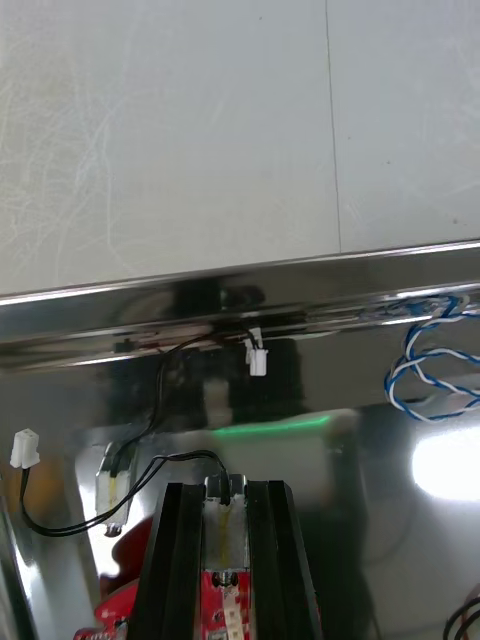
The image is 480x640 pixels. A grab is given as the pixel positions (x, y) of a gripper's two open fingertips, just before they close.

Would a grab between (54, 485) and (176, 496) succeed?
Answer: Yes

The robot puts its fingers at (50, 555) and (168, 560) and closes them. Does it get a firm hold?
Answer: No

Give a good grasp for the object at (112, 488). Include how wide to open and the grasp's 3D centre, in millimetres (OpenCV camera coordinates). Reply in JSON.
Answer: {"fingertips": [[66, 481], [165, 486]], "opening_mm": 35, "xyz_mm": [-40, 62, 138]}

